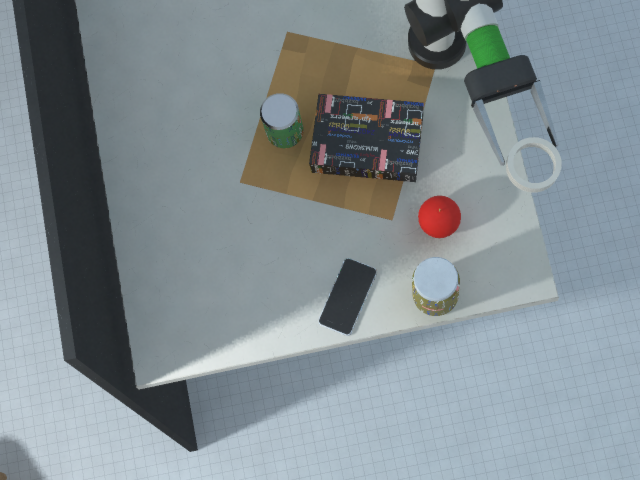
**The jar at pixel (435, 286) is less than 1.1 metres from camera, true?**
no

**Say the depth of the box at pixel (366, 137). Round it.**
2.5 metres

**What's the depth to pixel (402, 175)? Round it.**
2.5 metres

